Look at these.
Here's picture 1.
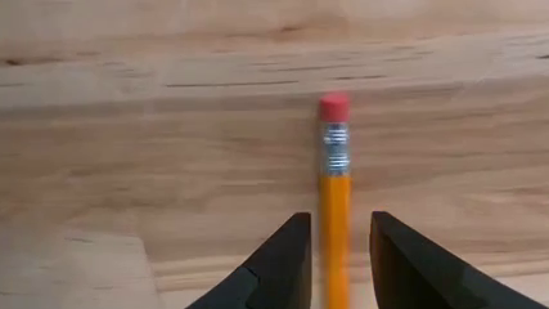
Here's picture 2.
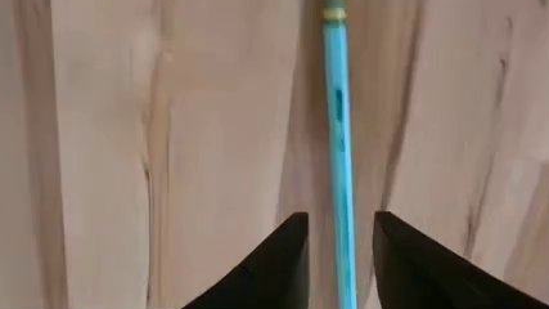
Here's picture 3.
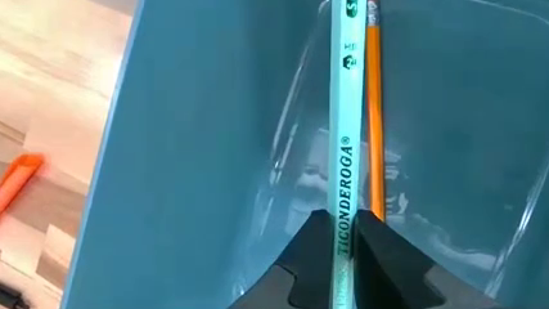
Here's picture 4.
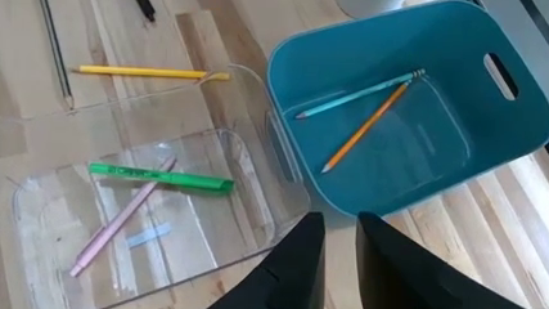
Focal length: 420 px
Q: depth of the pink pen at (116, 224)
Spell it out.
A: Four hundred fourteen millimetres
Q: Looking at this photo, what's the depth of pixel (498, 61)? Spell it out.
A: Five hundred millimetres
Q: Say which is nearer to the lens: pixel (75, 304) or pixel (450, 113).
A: Pixel (75, 304)
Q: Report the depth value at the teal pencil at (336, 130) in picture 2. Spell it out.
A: One hundred fifty-seven millimetres
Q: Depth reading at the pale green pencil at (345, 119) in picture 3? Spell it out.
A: Ninety-six millimetres
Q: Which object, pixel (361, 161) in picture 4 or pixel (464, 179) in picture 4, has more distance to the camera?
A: Pixel (361, 161) in picture 4
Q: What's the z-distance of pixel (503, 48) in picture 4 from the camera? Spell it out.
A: Four hundred forty-two millimetres
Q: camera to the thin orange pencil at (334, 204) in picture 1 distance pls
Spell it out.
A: One hundred twelve millimetres
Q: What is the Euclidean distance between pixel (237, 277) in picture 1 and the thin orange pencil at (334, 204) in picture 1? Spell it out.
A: Forty-nine millimetres
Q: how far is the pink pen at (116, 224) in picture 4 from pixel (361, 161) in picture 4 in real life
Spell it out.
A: Two hundred seventy-two millimetres
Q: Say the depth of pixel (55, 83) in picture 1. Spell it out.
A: One hundred three millimetres
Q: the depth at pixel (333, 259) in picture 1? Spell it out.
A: One hundred twenty-one millimetres
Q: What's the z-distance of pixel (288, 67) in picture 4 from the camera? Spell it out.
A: Four hundred fifteen millimetres
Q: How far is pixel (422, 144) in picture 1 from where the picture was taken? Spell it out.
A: One hundred eight millimetres
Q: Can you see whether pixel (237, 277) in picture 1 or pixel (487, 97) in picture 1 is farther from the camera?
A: Pixel (487, 97) in picture 1
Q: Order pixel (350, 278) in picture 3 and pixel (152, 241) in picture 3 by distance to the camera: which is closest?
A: Pixel (350, 278) in picture 3
